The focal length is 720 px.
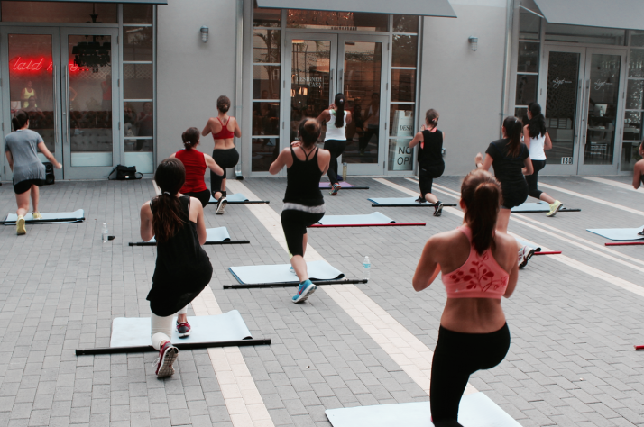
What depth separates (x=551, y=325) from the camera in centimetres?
657

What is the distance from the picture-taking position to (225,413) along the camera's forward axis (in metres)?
4.64

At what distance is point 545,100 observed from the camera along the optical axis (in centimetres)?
1635

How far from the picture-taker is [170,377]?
16.9 feet

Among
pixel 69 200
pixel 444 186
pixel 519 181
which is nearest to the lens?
pixel 519 181

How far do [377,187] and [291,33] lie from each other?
11.8ft

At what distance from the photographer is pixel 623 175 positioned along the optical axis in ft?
56.6

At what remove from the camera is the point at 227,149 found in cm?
1150

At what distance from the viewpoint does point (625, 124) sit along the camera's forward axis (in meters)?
17.1

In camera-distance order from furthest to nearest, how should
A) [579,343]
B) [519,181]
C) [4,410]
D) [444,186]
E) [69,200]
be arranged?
[444,186] > [69,200] > [519,181] > [579,343] > [4,410]

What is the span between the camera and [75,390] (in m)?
4.90

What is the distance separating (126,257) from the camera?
28.1 ft

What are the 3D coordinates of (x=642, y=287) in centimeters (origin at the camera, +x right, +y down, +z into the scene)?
(355, 82, 797)

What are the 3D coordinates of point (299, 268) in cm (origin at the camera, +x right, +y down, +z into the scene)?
(-22, 54, 700)

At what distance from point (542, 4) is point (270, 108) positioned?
6.10m

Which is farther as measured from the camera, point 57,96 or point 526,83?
point 526,83

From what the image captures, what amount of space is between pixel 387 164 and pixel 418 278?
480 inches

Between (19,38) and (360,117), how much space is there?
6894 millimetres

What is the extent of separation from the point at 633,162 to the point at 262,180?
29.9 feet

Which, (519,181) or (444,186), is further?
(444,186)

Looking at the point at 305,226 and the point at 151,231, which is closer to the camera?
the point at 151,231

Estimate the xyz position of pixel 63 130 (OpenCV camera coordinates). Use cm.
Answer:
(-499, -161, 1384)

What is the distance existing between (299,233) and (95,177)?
832cm
